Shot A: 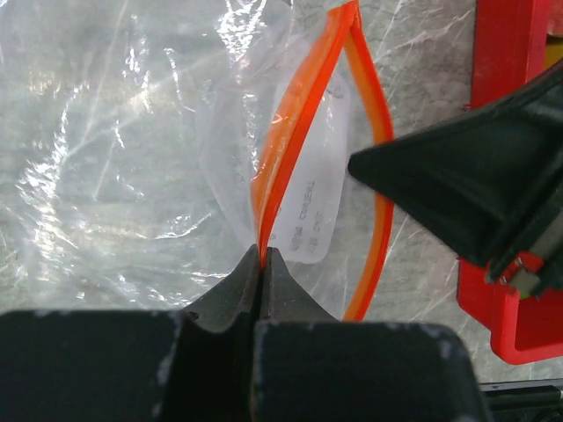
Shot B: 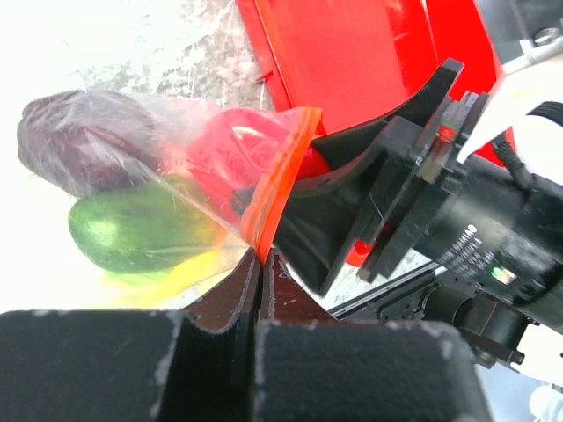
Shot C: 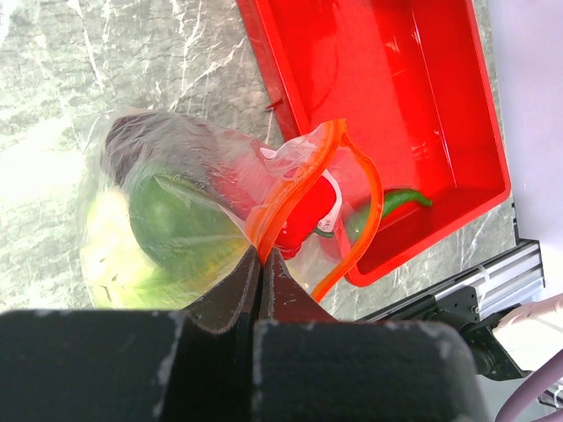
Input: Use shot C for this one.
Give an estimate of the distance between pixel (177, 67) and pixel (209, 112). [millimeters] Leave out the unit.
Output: 55
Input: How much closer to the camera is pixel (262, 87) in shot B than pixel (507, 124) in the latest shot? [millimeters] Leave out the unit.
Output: 247
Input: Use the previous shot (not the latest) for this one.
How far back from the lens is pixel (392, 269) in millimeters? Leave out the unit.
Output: 173
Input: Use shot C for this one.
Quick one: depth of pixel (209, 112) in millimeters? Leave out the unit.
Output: 375
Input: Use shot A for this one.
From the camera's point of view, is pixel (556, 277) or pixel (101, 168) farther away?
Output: pixel (101, 168)
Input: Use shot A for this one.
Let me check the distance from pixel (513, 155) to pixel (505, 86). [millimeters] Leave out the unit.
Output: 177
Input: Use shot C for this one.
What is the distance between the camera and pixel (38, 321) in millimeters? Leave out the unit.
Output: 33
